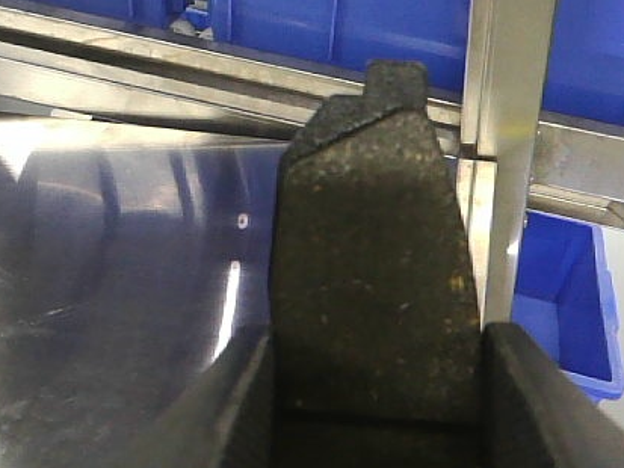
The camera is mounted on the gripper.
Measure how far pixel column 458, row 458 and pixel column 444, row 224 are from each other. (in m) Somewhere around 0.037 m.
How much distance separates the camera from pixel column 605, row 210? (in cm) The depth is 72.0 cm.
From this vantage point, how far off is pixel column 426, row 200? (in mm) 111 mm, roughly.
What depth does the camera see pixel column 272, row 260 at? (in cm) Its depth is about 11.6 cm.
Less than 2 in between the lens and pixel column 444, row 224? No.
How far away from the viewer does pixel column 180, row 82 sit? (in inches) I'd estimate 27.3 in.
